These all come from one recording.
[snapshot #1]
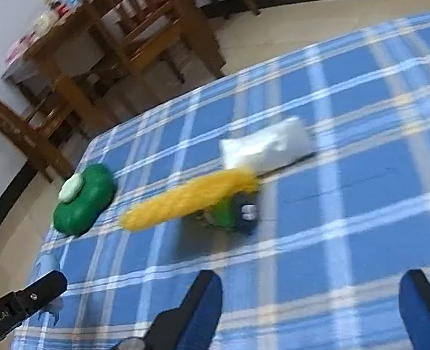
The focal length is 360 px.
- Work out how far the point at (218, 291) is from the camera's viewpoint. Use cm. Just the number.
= 11.5
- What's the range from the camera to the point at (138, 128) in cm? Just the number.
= 48.2
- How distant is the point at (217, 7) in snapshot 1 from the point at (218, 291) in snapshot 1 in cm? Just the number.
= 266.9
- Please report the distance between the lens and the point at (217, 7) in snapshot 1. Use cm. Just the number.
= 246.8
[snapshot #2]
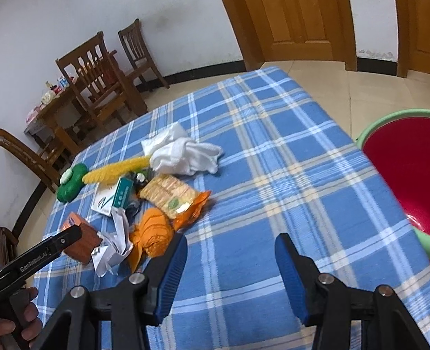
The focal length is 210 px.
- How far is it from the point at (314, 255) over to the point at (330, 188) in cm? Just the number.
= 6.6
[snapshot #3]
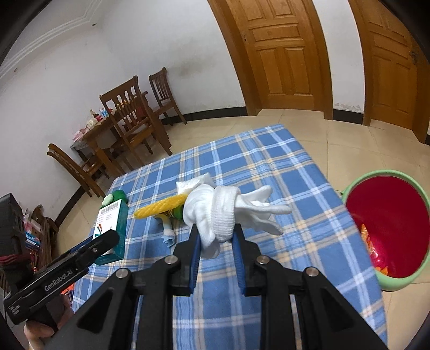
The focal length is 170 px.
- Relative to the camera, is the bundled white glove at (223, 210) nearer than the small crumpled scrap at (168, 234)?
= Yes.
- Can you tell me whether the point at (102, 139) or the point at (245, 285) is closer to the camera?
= point at (245, 285)
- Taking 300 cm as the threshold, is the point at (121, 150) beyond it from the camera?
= No.
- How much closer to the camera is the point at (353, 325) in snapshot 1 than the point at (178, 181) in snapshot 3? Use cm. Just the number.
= 19.6
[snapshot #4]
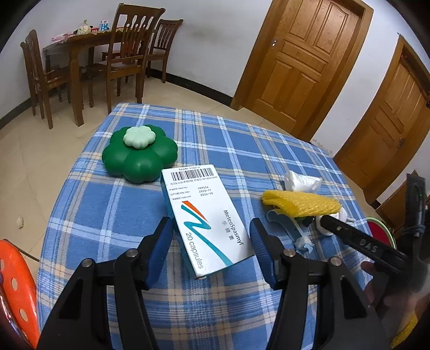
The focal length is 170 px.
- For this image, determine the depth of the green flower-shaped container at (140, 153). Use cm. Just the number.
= 16.8
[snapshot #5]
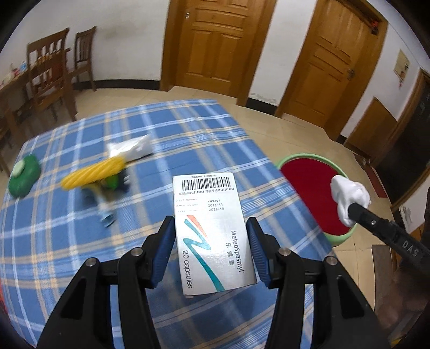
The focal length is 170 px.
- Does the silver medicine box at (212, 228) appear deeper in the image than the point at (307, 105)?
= No.
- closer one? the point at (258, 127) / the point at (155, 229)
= point at (155, 229)
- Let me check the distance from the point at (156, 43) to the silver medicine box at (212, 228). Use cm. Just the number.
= 188.3
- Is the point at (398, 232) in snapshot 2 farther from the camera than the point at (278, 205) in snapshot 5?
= No.
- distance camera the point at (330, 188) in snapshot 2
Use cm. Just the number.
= 17.5
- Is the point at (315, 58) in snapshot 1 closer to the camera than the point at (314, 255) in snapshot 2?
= No.
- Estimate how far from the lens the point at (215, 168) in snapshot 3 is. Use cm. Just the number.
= 35.0
